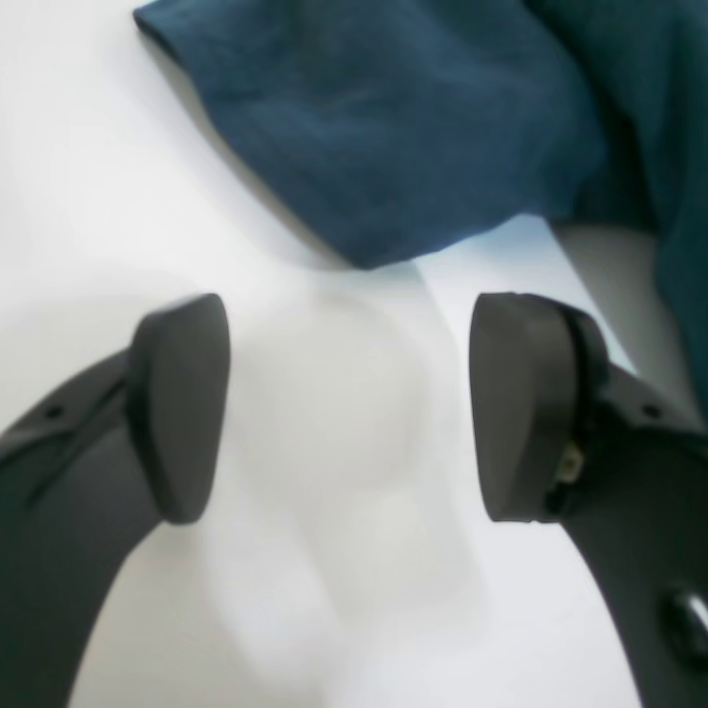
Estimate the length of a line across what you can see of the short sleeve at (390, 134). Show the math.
Real size: about 9.1 cm
Edge pixels: (220, 134), (601, 134)
Size in the image = 601 - 220 = 381 px
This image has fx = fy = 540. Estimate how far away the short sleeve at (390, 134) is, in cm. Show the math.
Distance = focal length * real size / size in the image = 540 * 9.1 / 381 = 12.9 cm
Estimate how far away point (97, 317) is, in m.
0.117
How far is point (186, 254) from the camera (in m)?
0.126
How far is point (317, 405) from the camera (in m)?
0.122
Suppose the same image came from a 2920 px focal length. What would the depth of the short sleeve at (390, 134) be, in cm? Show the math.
Distance = focal length * real size / size in the image = 2920 * 9.1 / 381 = 69.7 cm
